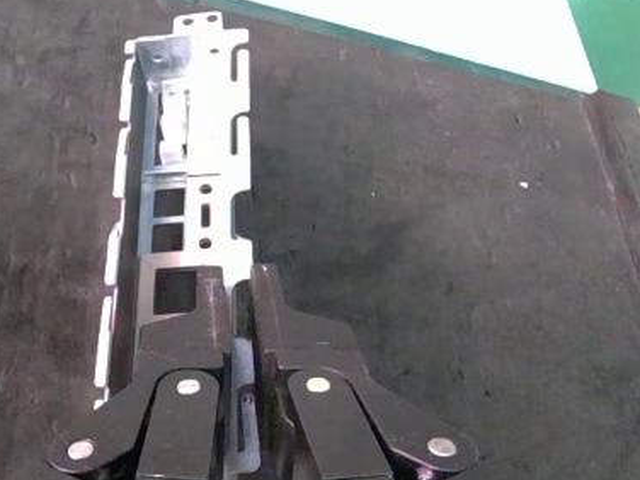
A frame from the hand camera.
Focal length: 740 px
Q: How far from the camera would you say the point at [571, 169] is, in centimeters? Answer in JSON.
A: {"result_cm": 27.4}
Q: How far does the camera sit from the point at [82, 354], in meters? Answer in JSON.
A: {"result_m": 0.157}
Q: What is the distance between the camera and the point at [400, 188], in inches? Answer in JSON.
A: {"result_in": 9.1}
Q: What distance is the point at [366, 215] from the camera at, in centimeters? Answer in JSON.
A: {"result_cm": 22.1}
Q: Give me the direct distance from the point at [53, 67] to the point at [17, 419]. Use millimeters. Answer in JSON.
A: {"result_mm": 90}
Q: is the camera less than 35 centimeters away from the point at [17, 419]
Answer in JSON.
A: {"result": true}
